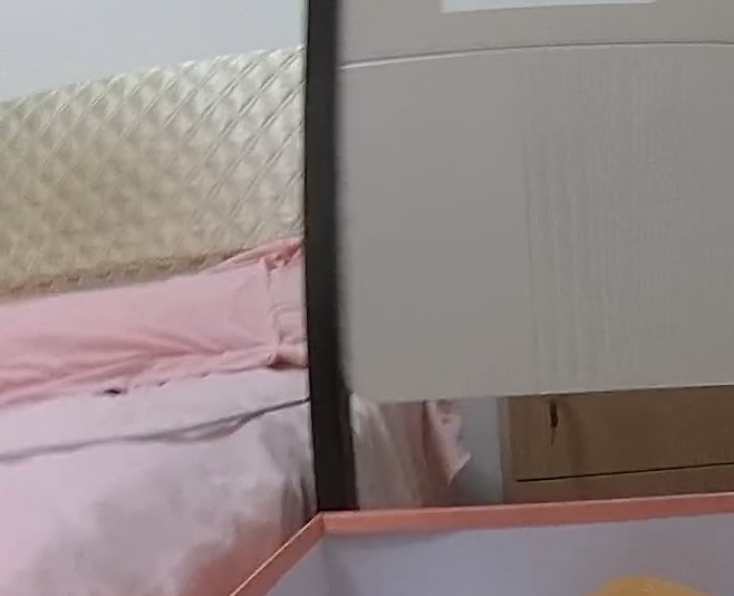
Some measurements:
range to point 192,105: 1.35m
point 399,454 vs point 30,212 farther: point 30,212
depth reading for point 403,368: 0.54m
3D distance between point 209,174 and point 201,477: 0.92m
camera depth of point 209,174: 1.33m
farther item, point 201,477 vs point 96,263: point 96,263
